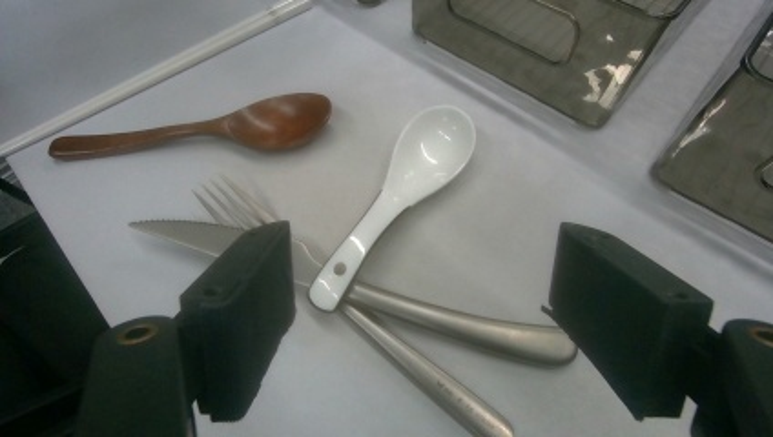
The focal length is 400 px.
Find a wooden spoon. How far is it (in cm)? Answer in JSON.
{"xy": [274, 124], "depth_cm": 23.4}
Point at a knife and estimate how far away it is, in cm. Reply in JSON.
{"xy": [533, 343], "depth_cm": 17.9}
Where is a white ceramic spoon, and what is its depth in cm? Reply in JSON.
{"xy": [436, 141], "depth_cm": 22.6}
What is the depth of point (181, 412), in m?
0.049
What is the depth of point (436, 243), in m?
0.213
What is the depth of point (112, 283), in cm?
21.1
